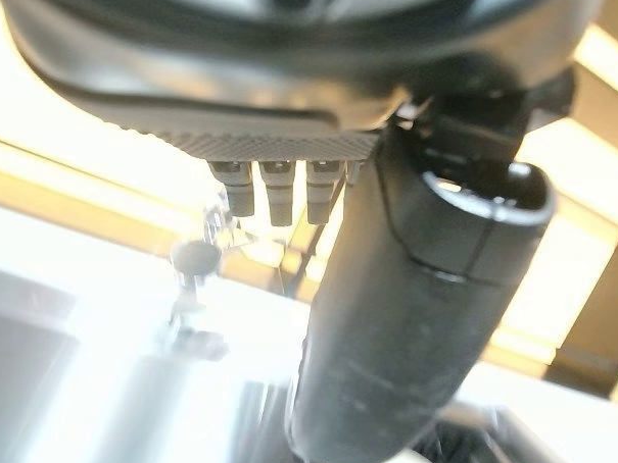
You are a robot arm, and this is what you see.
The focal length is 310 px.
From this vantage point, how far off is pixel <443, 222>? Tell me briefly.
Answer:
Roughly 1.8 inches from the viewpoint.
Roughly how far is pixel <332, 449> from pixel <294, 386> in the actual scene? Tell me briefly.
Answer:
0.7 inches or so.
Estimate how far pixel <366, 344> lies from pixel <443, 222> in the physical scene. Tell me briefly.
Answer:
Best guess: 1.2 inches.
